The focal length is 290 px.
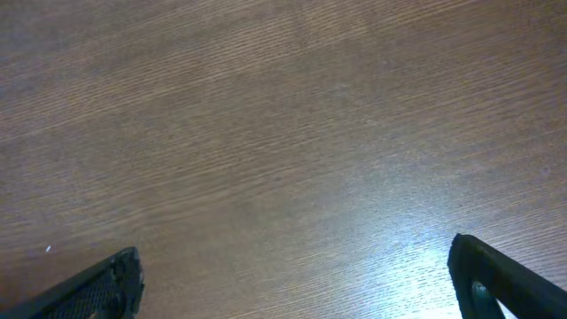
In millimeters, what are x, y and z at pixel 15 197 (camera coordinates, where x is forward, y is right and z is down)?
(246, -229, 33)

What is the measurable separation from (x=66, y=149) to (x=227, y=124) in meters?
0.139

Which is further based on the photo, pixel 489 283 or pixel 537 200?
pixel 537 200

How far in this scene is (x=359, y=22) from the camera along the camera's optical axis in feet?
0.794

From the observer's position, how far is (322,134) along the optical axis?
24.6 centimetres

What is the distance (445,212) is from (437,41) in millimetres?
148

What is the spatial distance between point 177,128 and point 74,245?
5.36 inches

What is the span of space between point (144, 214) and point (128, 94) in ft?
0.341

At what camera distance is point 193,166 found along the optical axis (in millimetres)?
246

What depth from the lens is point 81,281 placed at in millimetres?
65

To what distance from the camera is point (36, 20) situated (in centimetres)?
23.9

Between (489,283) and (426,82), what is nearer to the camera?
(489,283)

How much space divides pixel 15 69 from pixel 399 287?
14.95 inches

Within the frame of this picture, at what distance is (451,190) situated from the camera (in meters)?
0.250

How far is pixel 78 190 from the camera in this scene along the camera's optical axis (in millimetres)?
246

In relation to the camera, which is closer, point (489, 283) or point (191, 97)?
point (489, 283)

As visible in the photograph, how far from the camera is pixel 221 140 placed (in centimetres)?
24.5

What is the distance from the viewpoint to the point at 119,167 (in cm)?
24.5

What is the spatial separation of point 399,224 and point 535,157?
0.134m

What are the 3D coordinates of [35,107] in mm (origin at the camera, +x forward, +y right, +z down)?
(242, -209, -43)

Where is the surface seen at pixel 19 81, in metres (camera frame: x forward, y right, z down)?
(0.241, -0.222, -0.065)
